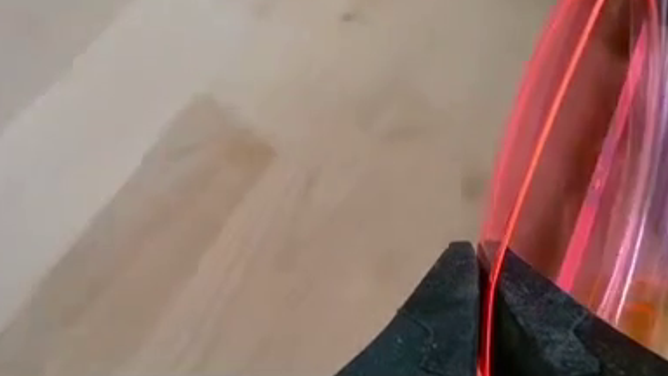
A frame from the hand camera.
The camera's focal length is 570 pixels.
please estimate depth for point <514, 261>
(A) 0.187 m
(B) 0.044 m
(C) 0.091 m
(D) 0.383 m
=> C
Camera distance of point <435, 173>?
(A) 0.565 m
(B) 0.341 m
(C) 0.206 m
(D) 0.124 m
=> B
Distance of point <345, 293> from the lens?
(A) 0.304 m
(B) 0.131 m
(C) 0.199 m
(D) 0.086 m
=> A
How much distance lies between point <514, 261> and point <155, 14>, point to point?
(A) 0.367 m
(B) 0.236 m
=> B
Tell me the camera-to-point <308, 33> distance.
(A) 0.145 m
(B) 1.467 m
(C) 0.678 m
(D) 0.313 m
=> D
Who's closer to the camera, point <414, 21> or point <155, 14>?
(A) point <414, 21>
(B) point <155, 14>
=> B
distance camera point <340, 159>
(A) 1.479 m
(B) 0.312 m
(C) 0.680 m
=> B
